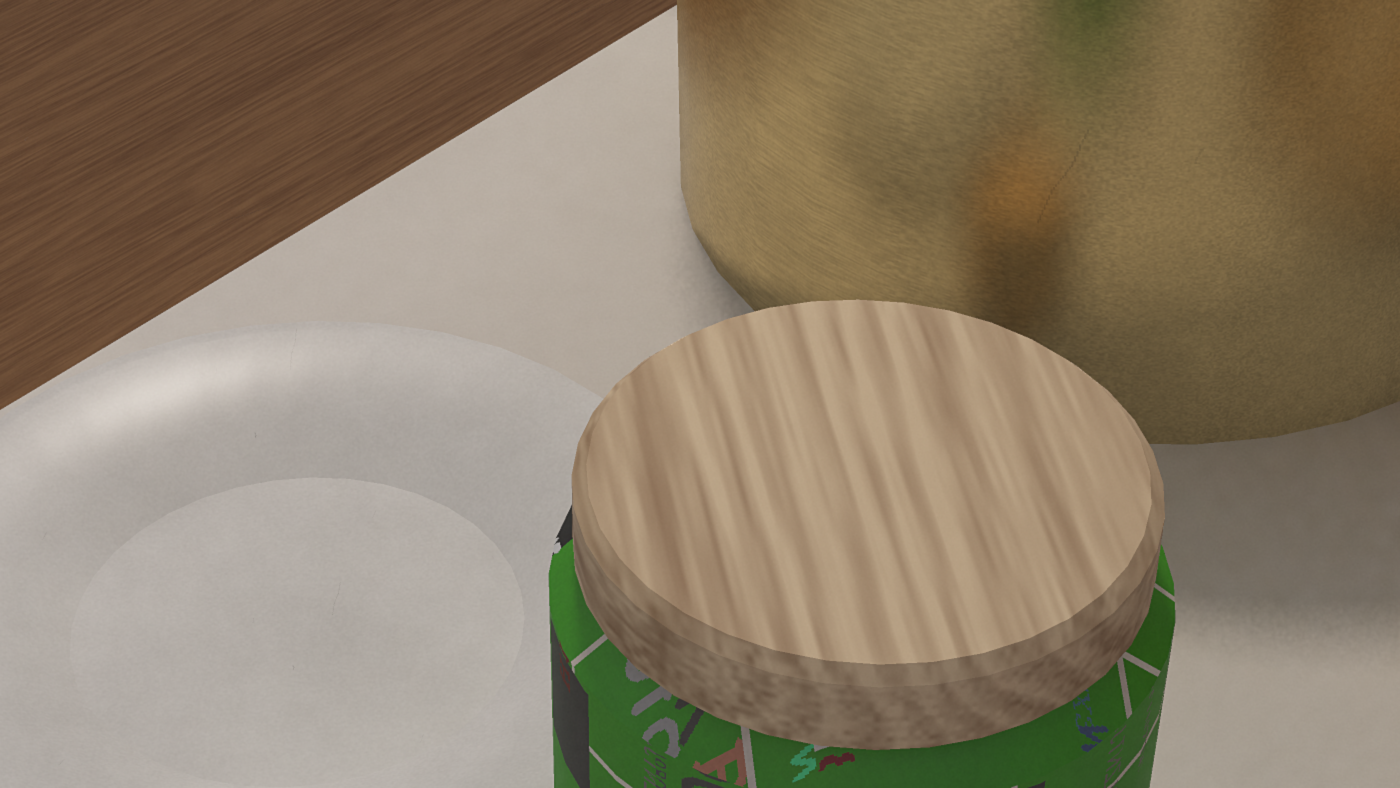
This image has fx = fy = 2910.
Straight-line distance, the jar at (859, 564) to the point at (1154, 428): 0.220 meters.
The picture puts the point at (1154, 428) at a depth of 0.584 meters.
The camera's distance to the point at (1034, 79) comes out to 0.536 meters.
